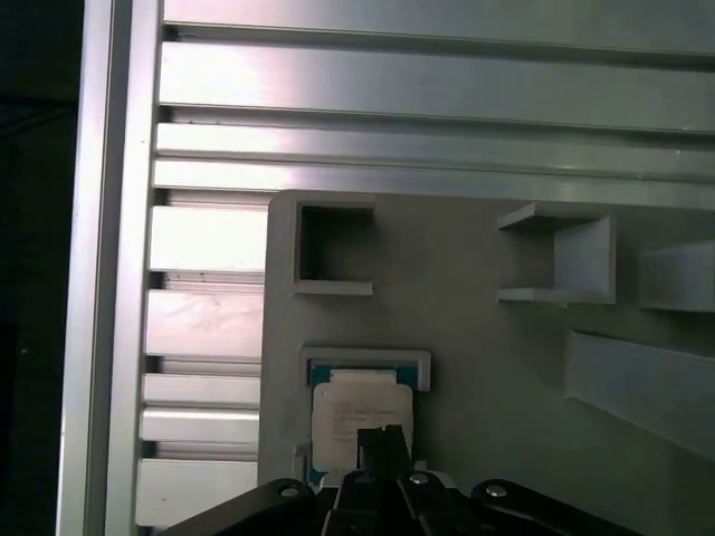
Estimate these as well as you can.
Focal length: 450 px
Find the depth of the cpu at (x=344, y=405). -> 0.188 m
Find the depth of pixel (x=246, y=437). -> 0.208 m
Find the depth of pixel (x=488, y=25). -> 0.217 m
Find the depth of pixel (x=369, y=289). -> 0.172 m
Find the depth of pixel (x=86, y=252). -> 0.207 m
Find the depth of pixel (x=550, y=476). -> 0.206 m
